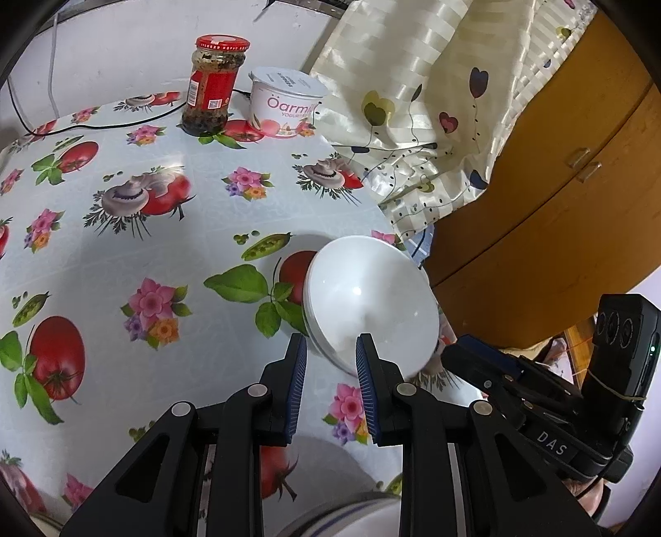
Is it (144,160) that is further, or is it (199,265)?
(144,160)

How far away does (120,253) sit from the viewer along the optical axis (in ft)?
0.534

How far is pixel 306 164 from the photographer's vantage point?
0.319 m

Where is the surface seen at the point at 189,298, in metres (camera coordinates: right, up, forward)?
(-0.108, -0.017, 0.176)

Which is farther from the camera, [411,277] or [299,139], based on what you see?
[299,139]

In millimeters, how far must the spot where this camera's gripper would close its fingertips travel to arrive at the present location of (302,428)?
87

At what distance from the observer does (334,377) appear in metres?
0.195

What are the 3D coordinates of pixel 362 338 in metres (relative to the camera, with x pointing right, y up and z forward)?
(0.016, -0.028, 0.115)

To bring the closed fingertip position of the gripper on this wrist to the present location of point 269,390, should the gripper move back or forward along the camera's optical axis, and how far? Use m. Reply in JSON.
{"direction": "back", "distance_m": 0.051}

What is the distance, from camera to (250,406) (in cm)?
7.1

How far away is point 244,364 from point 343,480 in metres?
0.122

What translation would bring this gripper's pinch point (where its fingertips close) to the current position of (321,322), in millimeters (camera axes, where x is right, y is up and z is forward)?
(-4, 8, 19)

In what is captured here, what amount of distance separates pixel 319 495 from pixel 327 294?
160mm

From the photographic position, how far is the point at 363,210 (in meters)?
0.312

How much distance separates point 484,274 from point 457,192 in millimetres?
498

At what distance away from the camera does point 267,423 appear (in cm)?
6.9

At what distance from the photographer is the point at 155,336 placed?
0.151 m

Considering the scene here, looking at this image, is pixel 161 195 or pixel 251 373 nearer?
pixel 251 373

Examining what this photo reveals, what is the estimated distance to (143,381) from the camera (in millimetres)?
132

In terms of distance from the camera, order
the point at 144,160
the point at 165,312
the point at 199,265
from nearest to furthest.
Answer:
the point at 165,312, the point at 199,265, the point at 144,160

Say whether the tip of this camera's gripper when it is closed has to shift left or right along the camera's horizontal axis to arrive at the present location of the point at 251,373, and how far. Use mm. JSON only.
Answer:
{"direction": "left", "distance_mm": 56}

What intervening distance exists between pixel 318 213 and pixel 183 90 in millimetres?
362

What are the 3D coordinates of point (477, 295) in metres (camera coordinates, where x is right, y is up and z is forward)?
(0.564, -0.069, 0.844)

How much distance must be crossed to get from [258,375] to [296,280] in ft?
0.296

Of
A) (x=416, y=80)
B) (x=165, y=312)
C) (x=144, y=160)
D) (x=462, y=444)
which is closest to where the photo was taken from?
(x=462, y=444)

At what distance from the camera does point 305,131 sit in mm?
365

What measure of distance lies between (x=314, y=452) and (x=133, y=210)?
0.871 feet
